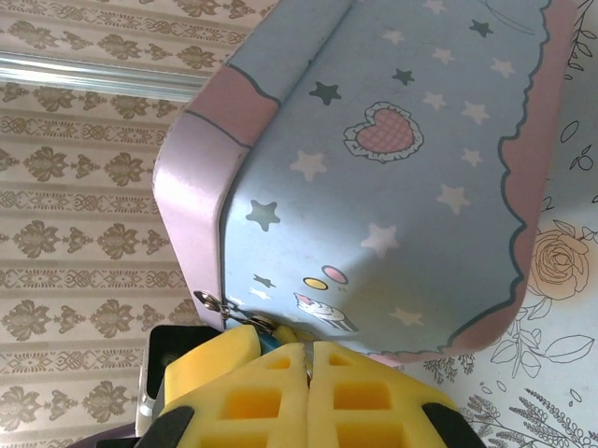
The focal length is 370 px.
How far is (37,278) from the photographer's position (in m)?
0.648

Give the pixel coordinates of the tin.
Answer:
[374, 187]

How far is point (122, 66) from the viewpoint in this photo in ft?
2.216

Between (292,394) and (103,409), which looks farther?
(103,409)

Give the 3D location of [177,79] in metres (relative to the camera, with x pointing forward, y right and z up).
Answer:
(0.711, -0.243, 0.283)

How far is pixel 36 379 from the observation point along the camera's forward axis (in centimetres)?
61.6

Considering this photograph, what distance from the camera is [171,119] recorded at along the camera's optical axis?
76.8cm

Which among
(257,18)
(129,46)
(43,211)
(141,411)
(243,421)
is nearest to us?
(243,421)

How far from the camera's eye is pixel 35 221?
66.6cm

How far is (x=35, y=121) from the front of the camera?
702 millimetres

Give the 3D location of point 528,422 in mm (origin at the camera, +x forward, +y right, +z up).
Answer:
(143, 90, -79)

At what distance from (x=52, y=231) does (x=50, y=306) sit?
136 millimetres

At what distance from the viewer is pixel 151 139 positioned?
29.51 inches

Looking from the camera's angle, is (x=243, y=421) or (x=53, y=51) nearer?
(x=243, y=421)

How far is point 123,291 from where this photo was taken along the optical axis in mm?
679

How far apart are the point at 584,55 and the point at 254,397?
0.153 meters

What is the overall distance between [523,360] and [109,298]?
69.3cm
